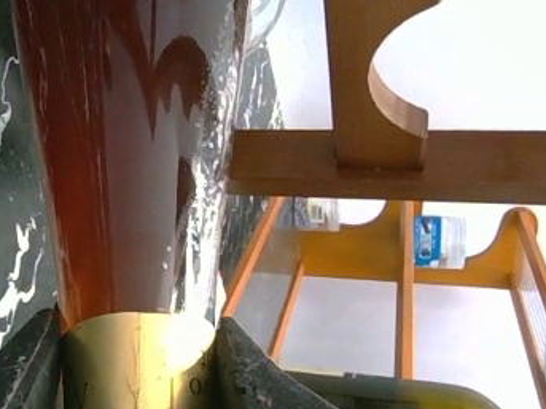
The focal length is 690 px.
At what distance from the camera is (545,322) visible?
74.0 cm

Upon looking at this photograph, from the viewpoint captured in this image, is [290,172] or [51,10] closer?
[51,10]

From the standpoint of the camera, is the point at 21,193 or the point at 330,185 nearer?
the point at 21,193

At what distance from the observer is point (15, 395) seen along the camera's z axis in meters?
0.084

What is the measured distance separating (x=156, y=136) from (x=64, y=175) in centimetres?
2.0

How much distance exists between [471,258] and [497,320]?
0.438 ft

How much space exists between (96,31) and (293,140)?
8.12 inches

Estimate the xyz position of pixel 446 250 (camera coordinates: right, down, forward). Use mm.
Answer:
(205, 57, 884)

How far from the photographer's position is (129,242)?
0.124m

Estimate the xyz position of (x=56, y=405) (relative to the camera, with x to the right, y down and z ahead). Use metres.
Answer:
(-0.028, 0.026, 0.085)

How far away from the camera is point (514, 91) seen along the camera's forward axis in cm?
89.3

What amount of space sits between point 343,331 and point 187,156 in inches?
36.42

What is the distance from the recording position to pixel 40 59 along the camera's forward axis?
5.49 inches

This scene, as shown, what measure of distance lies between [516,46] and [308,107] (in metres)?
0.249

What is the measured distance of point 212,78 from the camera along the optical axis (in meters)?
0.140

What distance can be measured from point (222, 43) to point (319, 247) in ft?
2.728

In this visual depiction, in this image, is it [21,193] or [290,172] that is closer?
[21,193]

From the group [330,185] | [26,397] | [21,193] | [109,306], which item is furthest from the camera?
[330,185]

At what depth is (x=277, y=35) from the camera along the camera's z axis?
0.806 m

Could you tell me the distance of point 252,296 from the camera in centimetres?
70.2

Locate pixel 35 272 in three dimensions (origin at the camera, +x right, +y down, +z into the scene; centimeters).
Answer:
(-9.9, 2.9, 27.6)

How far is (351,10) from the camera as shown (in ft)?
0.839

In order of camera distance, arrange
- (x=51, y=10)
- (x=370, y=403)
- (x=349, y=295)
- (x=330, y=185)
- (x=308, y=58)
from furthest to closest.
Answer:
(x=349, y=295) → (x=308, y=58) → (x=370, y=403) → (x=330, y=185) → (x=51, y=10)
